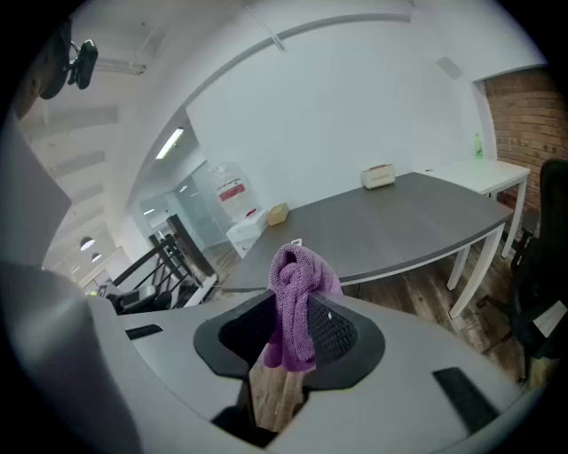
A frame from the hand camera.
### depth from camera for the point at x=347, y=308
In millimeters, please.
Approximately 68 mm.

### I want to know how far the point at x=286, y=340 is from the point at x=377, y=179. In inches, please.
Approximately 36.9 in.

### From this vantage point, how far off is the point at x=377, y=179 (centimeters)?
Approximately 73.4 cm.

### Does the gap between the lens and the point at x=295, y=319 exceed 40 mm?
Yes.

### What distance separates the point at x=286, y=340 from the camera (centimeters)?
Approximately 9.0 cm.

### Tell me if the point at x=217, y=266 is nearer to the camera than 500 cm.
Yes.

